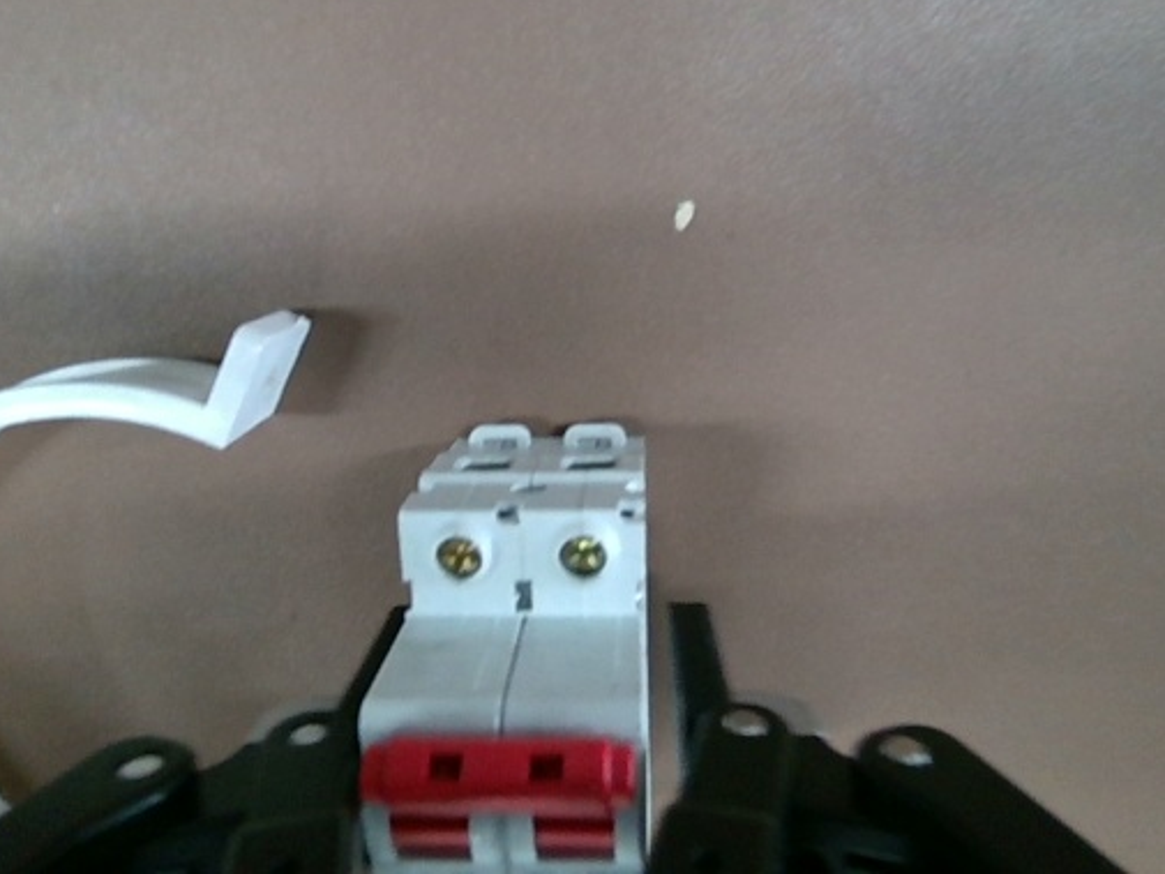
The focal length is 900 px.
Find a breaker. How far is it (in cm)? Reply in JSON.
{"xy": [506, 702], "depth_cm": 11.0}
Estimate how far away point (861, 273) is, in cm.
16.1
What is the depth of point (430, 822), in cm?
10.7
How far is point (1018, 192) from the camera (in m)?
0.16
